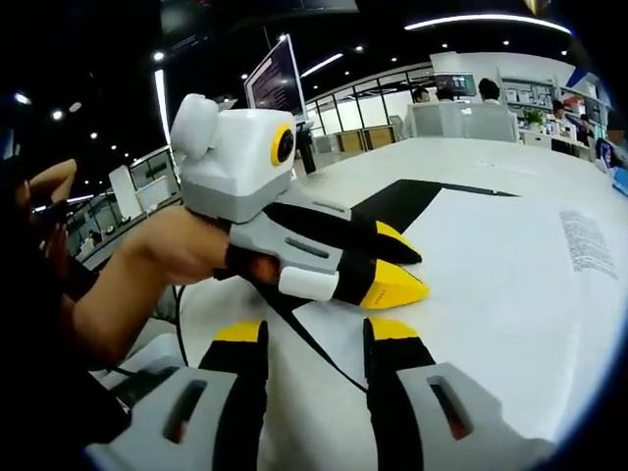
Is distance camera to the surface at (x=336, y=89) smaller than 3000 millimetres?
nope
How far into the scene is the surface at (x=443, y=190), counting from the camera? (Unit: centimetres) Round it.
around 27 centimetres
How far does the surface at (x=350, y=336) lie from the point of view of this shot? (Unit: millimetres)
around 118 millimetres
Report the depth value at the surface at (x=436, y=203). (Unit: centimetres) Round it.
around 24 centimetres
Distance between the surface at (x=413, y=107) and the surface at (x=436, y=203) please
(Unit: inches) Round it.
around 59 inches
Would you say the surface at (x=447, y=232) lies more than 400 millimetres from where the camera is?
nope
